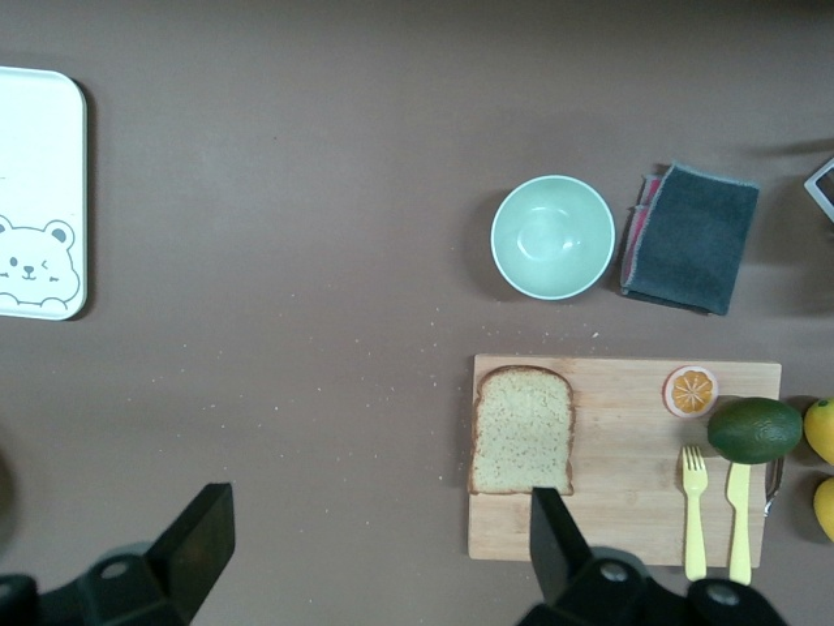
(1) If this photo were flipped horizontally, which side would the white plate near [42, 103] be on, right or left?
Solution: right
(2) If the camera turned away from the white plate near [42, 103] by mistake, from which edge of the view would the white plate near [42, 103] leave, left or right?
Solution: left
